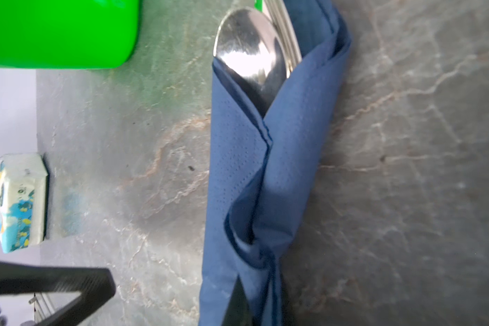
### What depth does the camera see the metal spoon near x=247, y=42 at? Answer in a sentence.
Relative to the camera, the metal spoon near x=247, y=42 sits at a depth of 3.8 inches.

